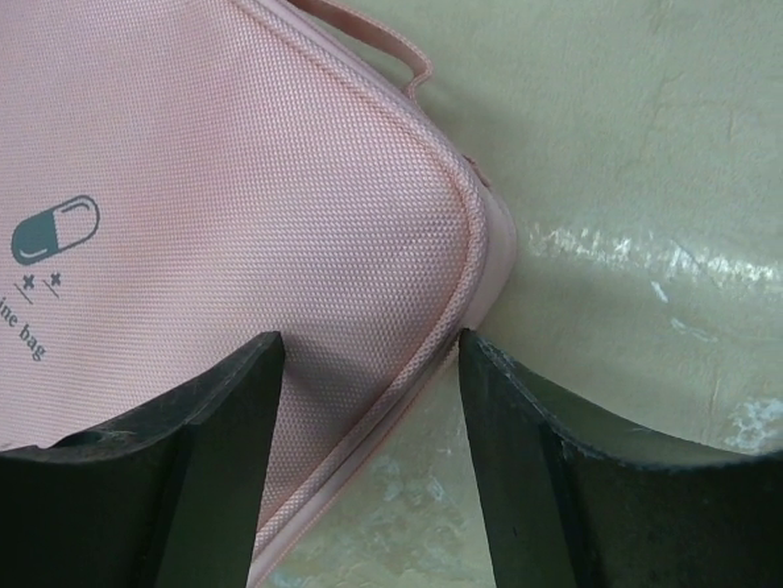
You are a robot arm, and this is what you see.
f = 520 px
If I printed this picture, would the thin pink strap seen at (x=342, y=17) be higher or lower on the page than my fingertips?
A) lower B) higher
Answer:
B
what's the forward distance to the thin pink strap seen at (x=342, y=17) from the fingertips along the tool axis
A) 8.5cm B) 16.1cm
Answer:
B
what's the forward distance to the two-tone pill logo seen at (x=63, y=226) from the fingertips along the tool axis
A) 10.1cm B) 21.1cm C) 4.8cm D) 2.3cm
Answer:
C
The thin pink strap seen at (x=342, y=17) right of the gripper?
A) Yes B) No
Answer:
B
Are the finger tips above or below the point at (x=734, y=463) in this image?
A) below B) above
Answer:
B
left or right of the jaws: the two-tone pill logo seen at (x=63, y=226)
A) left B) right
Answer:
A
